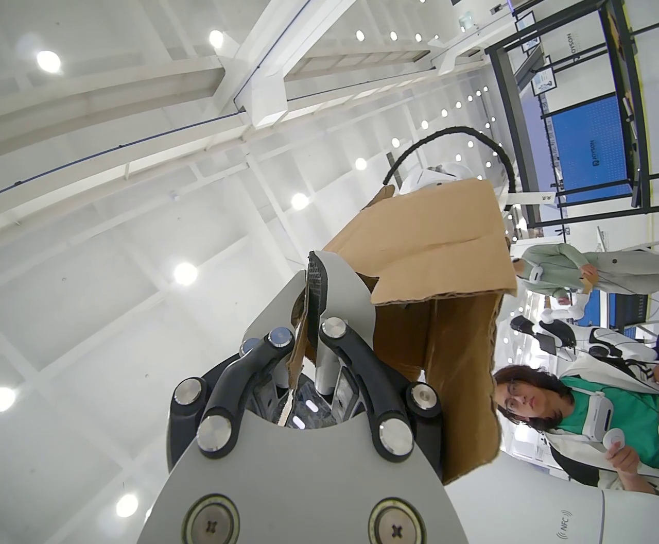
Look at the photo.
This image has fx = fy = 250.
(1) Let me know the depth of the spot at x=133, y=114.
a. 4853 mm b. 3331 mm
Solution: b
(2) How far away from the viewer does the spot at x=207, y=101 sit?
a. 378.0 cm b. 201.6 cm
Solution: a
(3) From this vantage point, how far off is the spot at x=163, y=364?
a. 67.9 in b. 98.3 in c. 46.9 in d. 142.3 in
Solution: d
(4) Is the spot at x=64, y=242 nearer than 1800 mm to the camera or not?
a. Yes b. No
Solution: b
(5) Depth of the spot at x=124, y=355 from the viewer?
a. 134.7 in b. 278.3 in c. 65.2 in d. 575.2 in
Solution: a
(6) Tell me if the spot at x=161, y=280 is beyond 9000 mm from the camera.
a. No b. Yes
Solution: a
